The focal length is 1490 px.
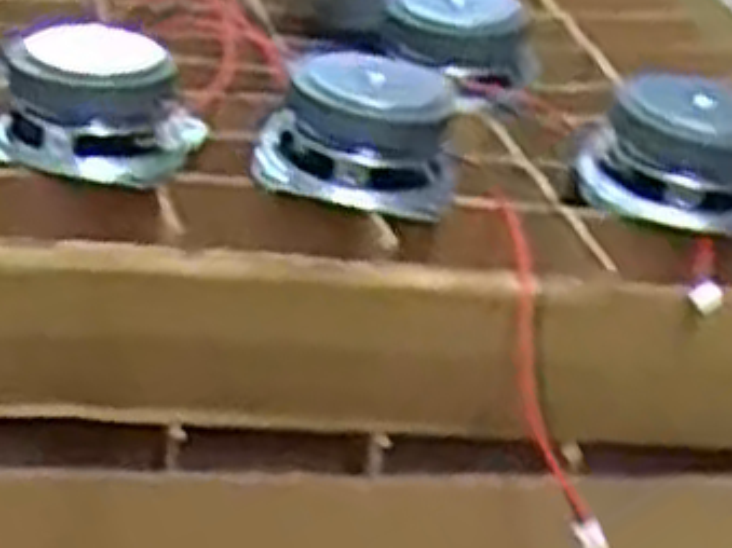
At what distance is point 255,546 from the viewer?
1.280ft

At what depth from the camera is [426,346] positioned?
1.227 feet

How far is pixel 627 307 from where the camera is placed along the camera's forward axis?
377mm

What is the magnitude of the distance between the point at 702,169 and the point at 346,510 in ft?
0.437

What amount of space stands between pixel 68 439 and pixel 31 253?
5.8cm

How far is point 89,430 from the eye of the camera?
0.372m

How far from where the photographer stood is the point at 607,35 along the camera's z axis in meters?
0.546

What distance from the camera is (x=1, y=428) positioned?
14.38 inches

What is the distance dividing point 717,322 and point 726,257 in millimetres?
36

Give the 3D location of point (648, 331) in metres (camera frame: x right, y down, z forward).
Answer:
(0.070, 0.015, 0.384)

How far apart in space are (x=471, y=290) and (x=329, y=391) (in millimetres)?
47

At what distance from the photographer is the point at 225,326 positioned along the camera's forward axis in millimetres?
361

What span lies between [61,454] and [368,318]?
3.30 inches

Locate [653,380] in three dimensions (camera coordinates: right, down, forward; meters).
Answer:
(0.073, 0.028, 0.394)

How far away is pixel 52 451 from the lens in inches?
14.43

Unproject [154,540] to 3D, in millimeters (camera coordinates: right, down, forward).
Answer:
(-55, 70, 382)

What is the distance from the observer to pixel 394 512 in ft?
1.298
